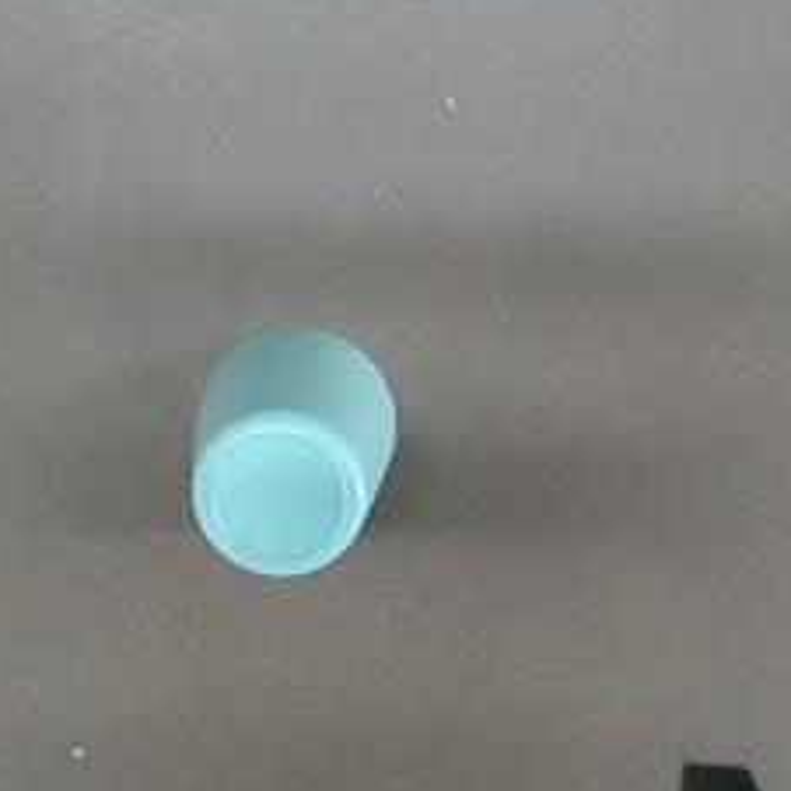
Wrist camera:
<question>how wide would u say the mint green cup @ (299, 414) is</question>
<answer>6.7 centimeters.</answer>
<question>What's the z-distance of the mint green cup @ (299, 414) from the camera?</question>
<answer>43.2 centimeters.</answer>
